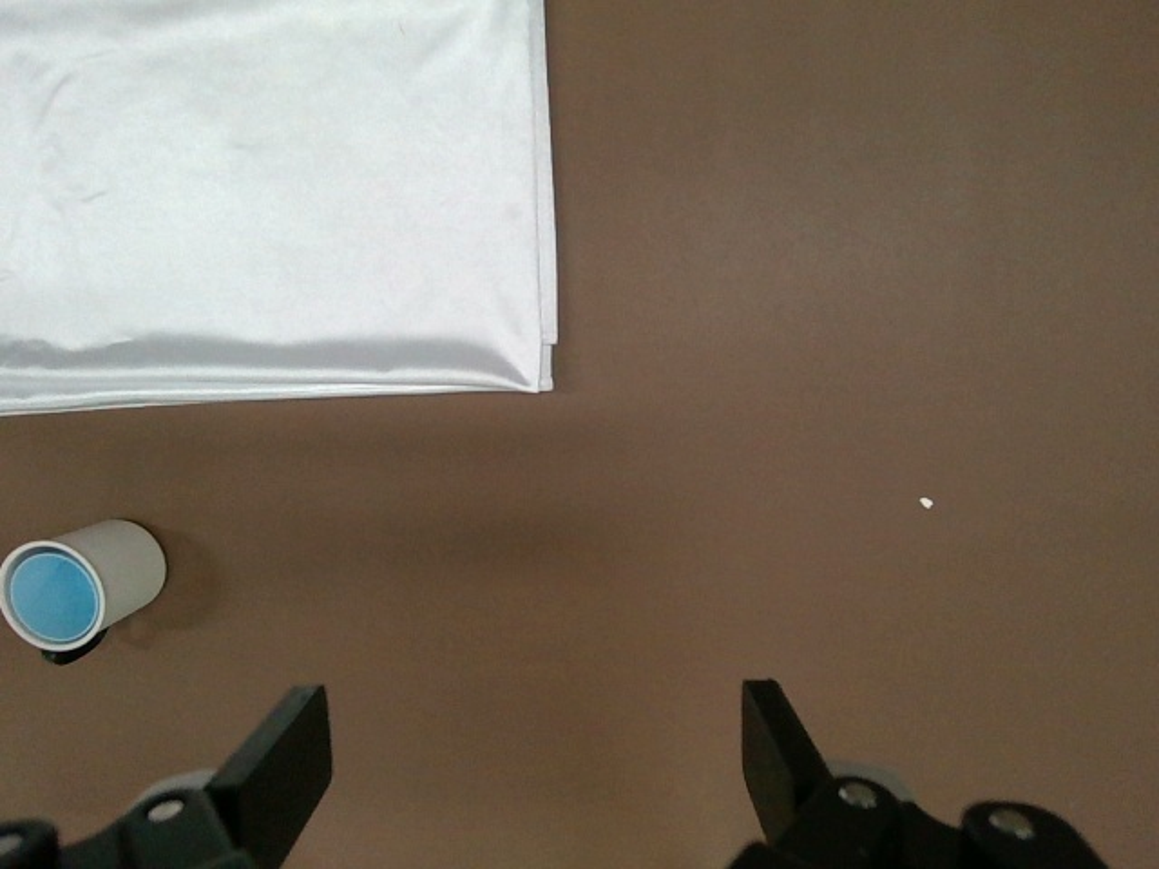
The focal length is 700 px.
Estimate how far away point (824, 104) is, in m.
0.54
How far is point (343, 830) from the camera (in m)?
0.67
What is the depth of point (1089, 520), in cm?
56.0
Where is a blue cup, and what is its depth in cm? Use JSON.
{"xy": [51, 594], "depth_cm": 57.7}
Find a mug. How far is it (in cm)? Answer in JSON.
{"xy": [125, 558], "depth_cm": 60.2}
